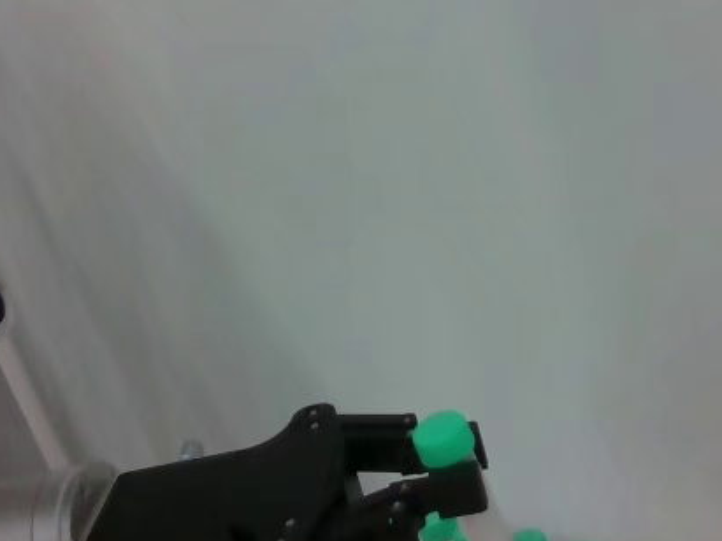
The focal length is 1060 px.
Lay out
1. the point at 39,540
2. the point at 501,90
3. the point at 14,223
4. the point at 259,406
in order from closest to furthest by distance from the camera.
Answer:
the point at 39,540 → the point at 501,90 → the point at 259,406 → the point at 14,223

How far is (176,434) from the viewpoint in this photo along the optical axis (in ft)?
4.12

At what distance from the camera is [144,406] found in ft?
4.30

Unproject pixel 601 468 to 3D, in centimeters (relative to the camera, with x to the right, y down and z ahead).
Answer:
(14.9, 12.3, 64.9)

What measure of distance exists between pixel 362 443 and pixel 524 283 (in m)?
0.24

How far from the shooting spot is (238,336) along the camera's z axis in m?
1.02

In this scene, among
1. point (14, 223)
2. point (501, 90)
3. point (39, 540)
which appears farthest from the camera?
point (14, 223)

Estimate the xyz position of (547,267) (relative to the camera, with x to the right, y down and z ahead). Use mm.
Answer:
(111, -2, 627)

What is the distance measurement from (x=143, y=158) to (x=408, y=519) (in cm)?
71.5

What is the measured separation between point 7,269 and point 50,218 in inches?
10.49

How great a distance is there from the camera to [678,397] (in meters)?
0.58

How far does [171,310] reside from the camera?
3.704 feet

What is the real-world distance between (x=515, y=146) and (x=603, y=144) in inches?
2.64

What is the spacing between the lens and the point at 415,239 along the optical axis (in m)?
0.72

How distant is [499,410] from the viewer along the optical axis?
0.71 metres

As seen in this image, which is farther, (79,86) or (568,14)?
(79,86)

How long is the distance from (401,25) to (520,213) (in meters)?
0.14

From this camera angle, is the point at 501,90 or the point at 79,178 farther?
the point at 79,178

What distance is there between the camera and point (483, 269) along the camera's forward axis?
67.5 centimetres

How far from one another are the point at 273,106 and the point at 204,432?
489 millimetres

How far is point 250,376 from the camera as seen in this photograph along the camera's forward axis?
102.7cm

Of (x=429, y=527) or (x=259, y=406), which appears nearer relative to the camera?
(x=429, y=527)

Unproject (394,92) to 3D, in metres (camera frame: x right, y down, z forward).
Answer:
(0.022, -0.115, 0.686)
